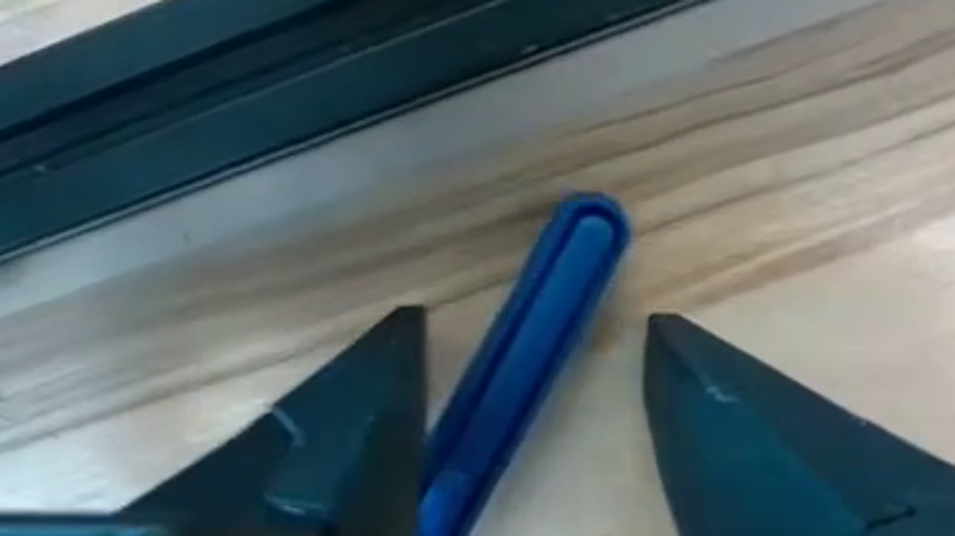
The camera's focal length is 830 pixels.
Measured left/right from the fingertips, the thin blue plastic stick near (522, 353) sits 0.3cm to the left.
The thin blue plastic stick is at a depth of 10.2cm.
